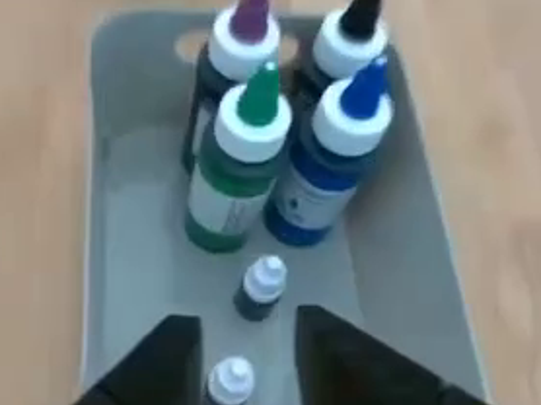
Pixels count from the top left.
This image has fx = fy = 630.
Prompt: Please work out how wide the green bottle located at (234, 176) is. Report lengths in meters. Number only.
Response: 0.031

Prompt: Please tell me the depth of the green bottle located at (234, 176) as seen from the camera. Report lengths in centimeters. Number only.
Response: 24.8

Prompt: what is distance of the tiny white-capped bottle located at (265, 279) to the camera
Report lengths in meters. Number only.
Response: 0.273

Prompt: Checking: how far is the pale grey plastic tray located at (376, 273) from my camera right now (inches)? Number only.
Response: 11.4

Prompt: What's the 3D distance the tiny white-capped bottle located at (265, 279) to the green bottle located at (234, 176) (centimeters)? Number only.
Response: 5.2

